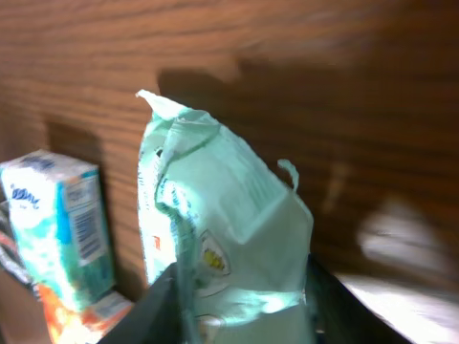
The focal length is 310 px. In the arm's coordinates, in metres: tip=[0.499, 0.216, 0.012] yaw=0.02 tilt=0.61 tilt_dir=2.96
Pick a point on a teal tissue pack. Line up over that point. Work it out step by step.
Teal tissue pack: pixel (50, 182)
Spot straight below the gripper: (234, 284)
Gap right in the image ≈ -0.095 m
Gap up in the image ≈ 0.016 m
Image right, in the arm's axes = (cos(yaw), sin(yaw)) = (cos(0.02), sin(0.02)) = (1.000, 0.020)
Image up, in the arm's axes = (-sin(yaw), cos(yaw)) = (-0.020, 1.000)
Move = gap right * image right + gap up * image up = -0.095 * (1.000, 0.020) + 0.016 * (-0.020, 1.000) = (-0.095, 0.014) m
New position = tip + move = (0.499, 0.216) + (-0.095, 0.014) = (0.404, 0.230) m
Distance to move = sqrt((-0.095)^2 + 0.014^2) = 0.096 m
Lined up before moving (within 0.02 m)? 0.096 >= 0.02, so no
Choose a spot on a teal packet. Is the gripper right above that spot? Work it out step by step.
Teal packet: pixel (226, 220)
Spot straight below the gripper: (234, 284)
Gap right in the image ≈ 0.006 m, after correcting for the viewing angle (in raw pixels, the point is left of the landing spot)
Gap up in the image ≈ 0.028 m
Image right, in the arm's axes = (cos(yaw), sin(yaw)) = (cos(0.02), sin(0.02)) = (1.000, 0.020)
Image up, in the arm's axes = (-sin(yaw), cos(yaw)) = (-0.020, 1.000)
Move = gap right * image right + gap up * image up = 0.006 * (1.000, 0.020) + 0.028 * (-0.020, 1.000) = (0.005, 0.028) m
New position = tip + move = (0.499, 0.216) + (0.005, 0.028) = (0.504, 0.244) m
Distance to move = sqrt(0.005^2 + 0.028^2) = 0.028 m
Lined up (within 0.02 m)? 0.028 >= 0.02, so no
